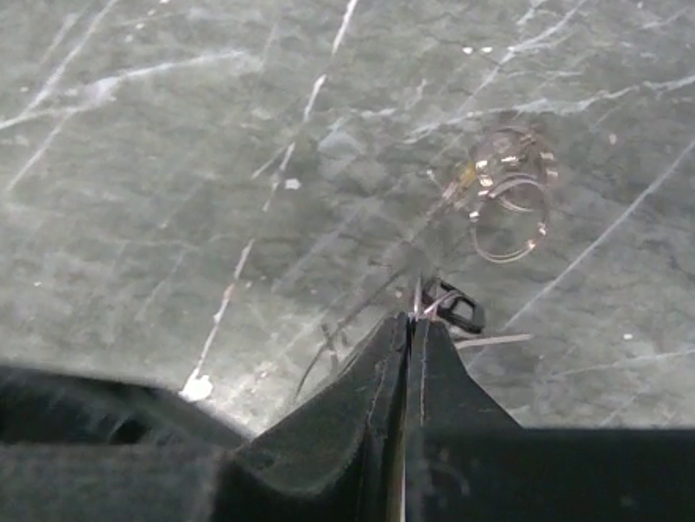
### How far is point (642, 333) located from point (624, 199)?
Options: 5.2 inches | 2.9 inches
2.9 inches

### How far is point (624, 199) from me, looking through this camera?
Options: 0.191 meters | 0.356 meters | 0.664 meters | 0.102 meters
0.356 meters

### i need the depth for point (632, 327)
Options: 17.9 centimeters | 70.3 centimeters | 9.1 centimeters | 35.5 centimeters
35.5 centimeters

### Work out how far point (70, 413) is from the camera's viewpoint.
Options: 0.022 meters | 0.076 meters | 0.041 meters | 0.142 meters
0.142 meters

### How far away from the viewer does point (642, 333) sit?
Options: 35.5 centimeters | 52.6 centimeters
35.5 centimeters

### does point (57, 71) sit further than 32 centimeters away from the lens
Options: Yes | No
Yes

